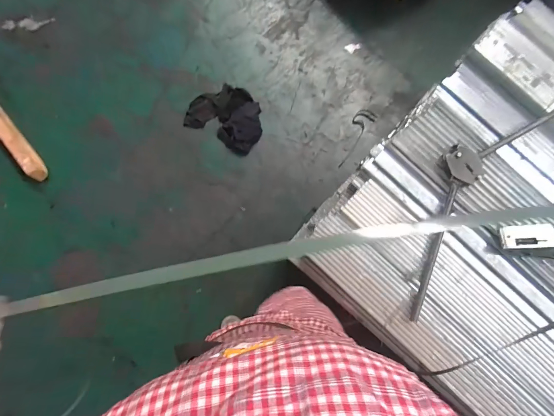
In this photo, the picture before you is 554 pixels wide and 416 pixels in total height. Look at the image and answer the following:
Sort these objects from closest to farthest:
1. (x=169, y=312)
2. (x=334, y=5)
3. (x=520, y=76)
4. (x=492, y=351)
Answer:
(x=492, y=351) → (x=520, y=76) → (x=169, y=312) → (x=334, y=5)

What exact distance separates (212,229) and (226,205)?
4.40 inches

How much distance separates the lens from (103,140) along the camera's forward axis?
4.454 feet

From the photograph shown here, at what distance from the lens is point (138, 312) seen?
114.5 cm

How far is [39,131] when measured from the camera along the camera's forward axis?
1.33 metres

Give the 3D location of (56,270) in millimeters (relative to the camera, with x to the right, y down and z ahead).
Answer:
(-873, 252, 1249)

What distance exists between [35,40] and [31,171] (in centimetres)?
57.9

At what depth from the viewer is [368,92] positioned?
1.47 m

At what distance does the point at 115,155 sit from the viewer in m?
1.36

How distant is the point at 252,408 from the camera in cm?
19.1

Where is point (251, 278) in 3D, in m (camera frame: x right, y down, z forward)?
(-0.104, 0.293, 1.277)

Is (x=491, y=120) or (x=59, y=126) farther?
(x=59, y=126)

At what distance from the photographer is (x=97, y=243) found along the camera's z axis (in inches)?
49.22

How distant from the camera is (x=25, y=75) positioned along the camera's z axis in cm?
137.9

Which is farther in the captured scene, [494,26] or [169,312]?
[169,312]

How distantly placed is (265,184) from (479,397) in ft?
3.29

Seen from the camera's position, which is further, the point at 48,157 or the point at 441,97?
the point at 48,157

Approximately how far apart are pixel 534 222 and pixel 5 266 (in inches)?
70.91

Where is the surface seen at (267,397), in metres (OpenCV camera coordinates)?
(-0.006, 0.125, 0.197)

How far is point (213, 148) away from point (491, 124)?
3.245 ft

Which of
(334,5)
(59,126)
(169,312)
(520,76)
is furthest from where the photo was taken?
(334,5)

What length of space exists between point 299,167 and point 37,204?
1.06 m

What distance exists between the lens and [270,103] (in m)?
1.43
